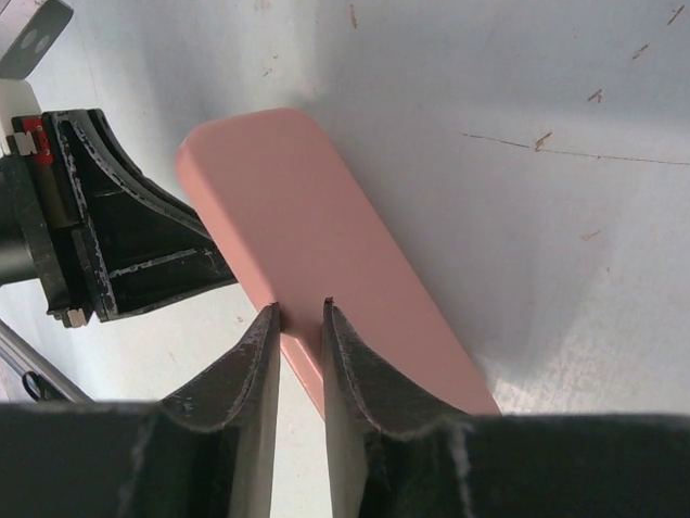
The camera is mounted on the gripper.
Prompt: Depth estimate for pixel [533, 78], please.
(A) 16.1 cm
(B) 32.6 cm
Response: (A)

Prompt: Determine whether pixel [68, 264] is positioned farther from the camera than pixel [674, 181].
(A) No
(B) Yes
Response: (B)

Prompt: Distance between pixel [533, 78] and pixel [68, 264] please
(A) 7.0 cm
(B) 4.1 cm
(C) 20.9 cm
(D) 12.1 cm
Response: (C)

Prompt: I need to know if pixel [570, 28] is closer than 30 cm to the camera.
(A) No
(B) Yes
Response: (B)

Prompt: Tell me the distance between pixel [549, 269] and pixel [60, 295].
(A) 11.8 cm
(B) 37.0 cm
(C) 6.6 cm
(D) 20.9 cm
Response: (D)

